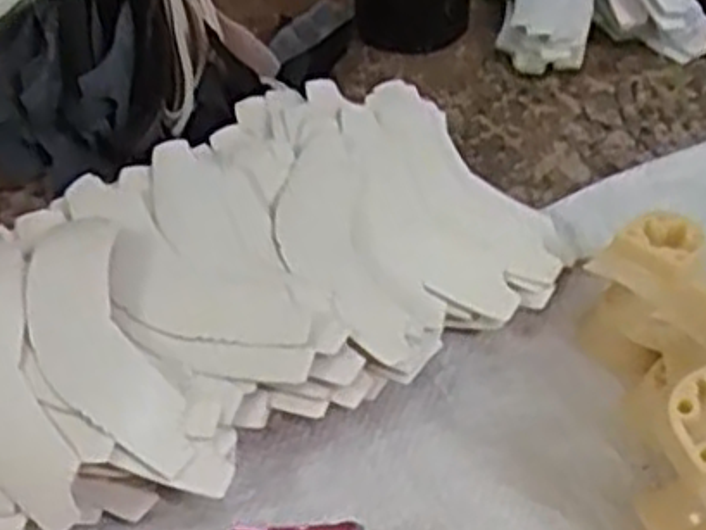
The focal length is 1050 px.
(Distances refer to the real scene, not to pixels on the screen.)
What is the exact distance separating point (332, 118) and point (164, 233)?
98 millimetres

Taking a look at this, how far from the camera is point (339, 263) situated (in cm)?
41.2

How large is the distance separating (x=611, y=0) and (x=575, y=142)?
0.103 m

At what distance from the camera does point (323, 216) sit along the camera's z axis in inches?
16.82

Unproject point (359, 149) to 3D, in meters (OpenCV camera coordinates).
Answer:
(0.003, -0.050, 0.461)

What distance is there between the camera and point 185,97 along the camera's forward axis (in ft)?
1.702

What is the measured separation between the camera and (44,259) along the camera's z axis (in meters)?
0.394

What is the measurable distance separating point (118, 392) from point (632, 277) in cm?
20.4

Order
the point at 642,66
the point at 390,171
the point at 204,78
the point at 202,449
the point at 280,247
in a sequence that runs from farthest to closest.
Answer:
the point at 642,66 > the point at 204,78 > the point at 390,171 > the point at 280,247 > the point at 202,449

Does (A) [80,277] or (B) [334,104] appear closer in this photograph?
(A) [80,277]

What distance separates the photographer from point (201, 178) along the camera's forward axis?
43.0cm

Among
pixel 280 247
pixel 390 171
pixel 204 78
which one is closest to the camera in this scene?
pixel 280 247

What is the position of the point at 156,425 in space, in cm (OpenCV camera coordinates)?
(-6.9, 5.6, 36.3)

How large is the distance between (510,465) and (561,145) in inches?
7.93

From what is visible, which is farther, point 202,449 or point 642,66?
point 642,66

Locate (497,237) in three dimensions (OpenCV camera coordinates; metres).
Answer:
(0.060, -0.011, 0.442)

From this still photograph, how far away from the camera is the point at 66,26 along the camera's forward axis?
1.691ft

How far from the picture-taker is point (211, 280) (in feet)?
1.291

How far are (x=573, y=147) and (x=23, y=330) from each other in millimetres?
290

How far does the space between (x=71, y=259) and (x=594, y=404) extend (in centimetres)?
20.9

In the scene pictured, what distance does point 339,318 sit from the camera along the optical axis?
1.277 feet

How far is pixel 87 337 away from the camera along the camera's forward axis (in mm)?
374

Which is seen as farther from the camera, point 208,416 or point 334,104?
point 334,104
